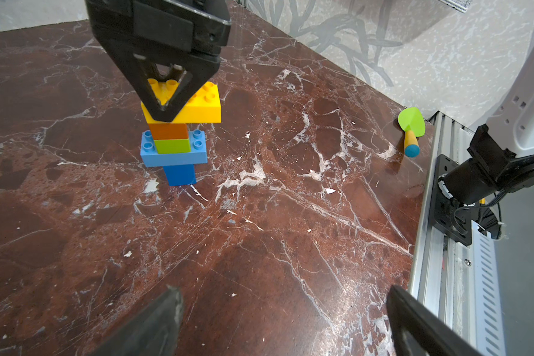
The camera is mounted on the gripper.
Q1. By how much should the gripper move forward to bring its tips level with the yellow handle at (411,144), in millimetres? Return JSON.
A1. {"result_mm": 318}

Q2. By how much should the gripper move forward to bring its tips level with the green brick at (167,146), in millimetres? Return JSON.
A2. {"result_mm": 137}

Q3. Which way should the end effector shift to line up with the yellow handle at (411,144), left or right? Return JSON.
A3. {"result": "right"}

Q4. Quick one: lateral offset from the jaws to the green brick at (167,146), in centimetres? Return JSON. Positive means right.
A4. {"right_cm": -11.9}

